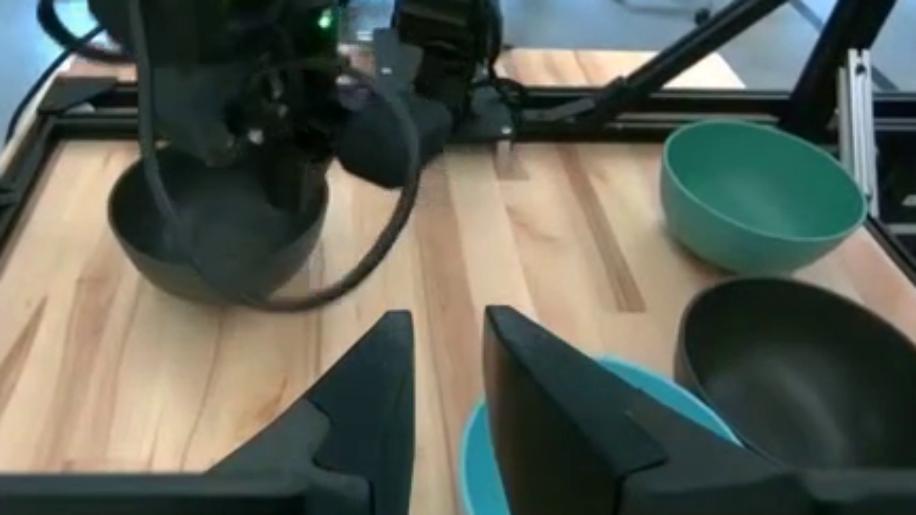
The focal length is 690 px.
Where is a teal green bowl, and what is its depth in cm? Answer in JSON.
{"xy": [764, 202], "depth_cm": 58.9}
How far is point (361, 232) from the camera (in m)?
0.568
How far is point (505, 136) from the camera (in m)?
0.656
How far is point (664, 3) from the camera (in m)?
2.865
